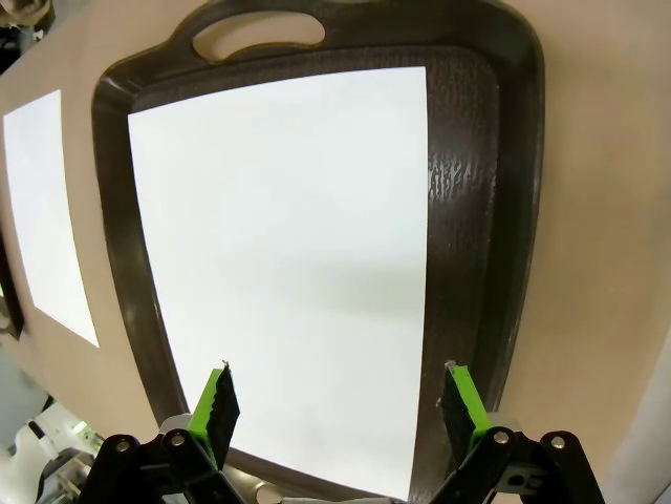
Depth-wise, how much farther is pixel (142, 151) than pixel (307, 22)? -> 0.075 m
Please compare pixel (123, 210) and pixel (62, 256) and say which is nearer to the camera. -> Pixel (123, 210)
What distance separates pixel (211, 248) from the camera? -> 0.248 m
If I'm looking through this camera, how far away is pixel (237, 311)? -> 0.258 m
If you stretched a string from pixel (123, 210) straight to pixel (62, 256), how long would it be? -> 0.190 m
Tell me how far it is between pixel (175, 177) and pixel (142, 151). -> 0.039 m
